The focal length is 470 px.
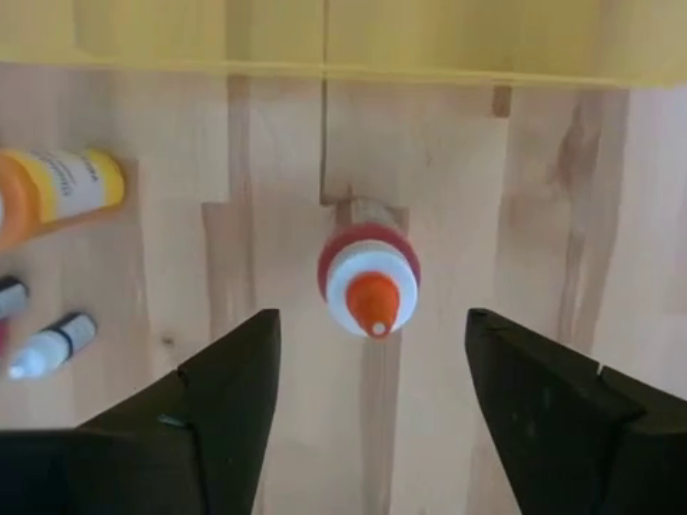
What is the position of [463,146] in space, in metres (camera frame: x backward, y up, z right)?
(-0.221, 0.053, 0.057)

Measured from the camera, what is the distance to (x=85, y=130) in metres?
0.218

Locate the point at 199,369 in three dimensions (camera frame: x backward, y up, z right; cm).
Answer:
(-7.3, -1.8, -2.3)

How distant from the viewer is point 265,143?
220mm

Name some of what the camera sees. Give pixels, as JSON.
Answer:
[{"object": "pinkish red bottle", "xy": [371, 283]}]

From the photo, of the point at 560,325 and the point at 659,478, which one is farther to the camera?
the point at 560,325

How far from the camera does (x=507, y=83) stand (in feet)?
0.704

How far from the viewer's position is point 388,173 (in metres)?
0.224

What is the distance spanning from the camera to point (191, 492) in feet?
0.186

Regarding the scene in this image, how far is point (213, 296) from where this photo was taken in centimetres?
23.8

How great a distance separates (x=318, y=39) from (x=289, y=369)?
0.164 m

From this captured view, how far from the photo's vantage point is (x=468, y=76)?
0.701 feet

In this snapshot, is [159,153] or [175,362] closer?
[159,153]

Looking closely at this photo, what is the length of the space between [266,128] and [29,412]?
0.669ft

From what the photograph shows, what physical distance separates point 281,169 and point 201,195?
0.041 m

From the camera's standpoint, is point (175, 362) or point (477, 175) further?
point (175, 362)

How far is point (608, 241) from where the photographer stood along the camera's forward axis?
0.763 ft

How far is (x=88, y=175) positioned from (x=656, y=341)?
28.8 centimetres
